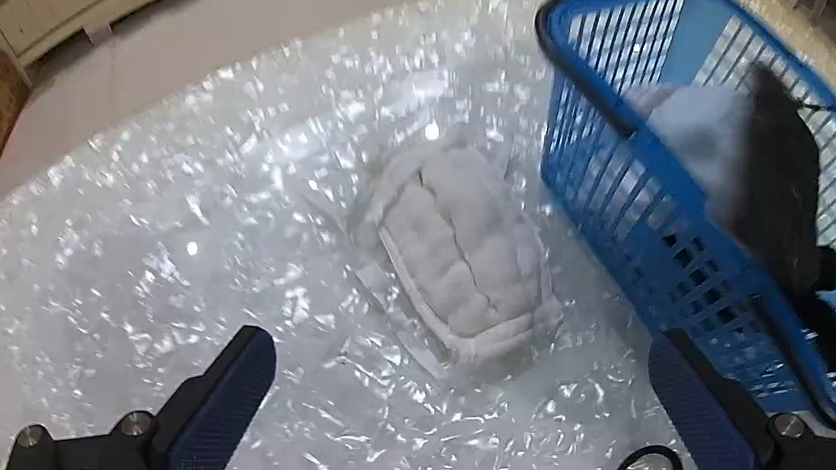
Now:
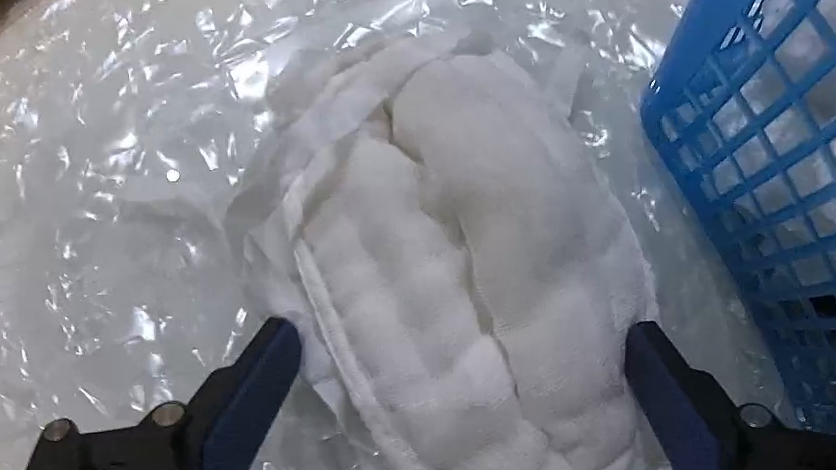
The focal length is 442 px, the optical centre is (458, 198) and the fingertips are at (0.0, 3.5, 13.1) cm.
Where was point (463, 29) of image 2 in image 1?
[452, 136]
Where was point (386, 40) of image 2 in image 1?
[416, 141]
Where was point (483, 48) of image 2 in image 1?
[462, 144]
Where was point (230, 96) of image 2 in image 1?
[337, 165]
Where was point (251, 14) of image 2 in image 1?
[342, 123]
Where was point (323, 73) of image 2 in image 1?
[388, 156]
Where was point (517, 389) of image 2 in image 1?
[474, 280]
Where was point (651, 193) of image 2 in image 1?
[546, 209]
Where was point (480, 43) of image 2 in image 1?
[460, 142]
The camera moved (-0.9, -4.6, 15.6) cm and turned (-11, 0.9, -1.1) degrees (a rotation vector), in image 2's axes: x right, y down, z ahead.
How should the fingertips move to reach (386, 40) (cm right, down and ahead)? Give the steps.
Same point in image 1: (416, 141)
Lens distortion: too large to triangulate
Estimated depth ≈ 13.9 cm
Right of the camera ≈ -2.4 cm
Down from the camera ≈ -5.3 cm
Offset = (right, down, depth) − fingertips = (-2.4, -5.3, 13.9) − (0.0, 3.5, 13.1) = (-2.4, -8.8, 0.8) cm
Would the fingertips close on that exact spot? no
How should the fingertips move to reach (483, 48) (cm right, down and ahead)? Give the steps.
Same point in image 1: (462, 144)
Lens distortion: small
Without the rotation = (462, 144) rotated by (11, -0.9, 1.1) degrees = (457, 55)
Parallax in x = 457 − 483 = -26 px
Pixels from centre = 457 − 458 = -1 px
Depth = (focal length × move right − pixels from centre × move ahead) / parallax = (442 × (-0.9) − (-1) × 15.6) / (-26) = (-397.8 − (-15.6)) / (-26) = -382.2 / (-26) = 14.7 cm
Right of the camera ≈ 0.9 cm
Down from the camera ≈ -5.2 cm
Offset = (right, down, depth) − fingertips = (0.9, -5.2, 14.7) − (0.0, 3.5, 13.1) = (0.9, -8.7, 1.6) cm
Would the fingertips close on that exact spot? no
